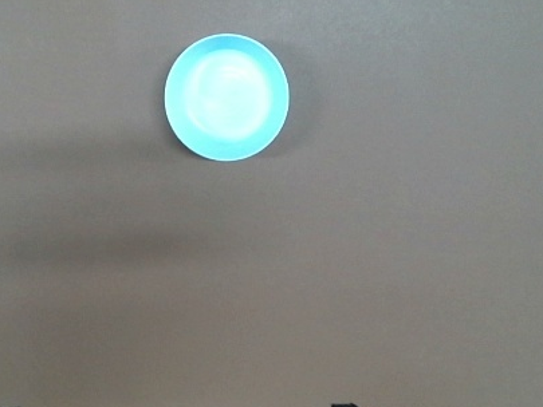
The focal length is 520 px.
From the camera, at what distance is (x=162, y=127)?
54.1 centimetres

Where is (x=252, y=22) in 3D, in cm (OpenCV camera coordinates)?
(-2.0, -17.8, 51.8)

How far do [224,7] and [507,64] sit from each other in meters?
0.284

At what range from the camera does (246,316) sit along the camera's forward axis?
23.68 inches

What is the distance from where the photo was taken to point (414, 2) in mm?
523

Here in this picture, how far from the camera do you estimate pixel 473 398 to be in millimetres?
644

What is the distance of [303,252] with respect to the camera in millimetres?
585

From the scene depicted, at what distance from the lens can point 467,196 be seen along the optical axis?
1.891ft

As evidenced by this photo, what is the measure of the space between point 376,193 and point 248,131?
0.499ft

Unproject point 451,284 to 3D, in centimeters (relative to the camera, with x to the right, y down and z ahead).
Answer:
(20.0, 9.2, 60.3)

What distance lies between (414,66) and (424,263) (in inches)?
8.35

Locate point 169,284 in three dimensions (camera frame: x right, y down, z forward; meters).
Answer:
(-0.118, 0.093, 0.586)

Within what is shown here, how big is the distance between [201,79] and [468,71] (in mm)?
265

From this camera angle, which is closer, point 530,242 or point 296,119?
point 296,119

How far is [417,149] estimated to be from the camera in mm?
560

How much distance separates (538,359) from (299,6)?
0.485m

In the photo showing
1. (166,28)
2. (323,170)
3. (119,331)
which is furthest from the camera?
(119,331)

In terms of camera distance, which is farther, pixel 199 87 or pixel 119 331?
pixel 119 331

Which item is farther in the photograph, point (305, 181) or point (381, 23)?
point (305, 181)

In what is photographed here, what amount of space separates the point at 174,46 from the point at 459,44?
0.916 ft

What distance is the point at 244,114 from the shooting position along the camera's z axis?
1.756 feet

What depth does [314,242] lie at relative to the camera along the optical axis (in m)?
0.582

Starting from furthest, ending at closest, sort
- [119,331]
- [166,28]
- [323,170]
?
[119,331] → [323,170] → [166,28]
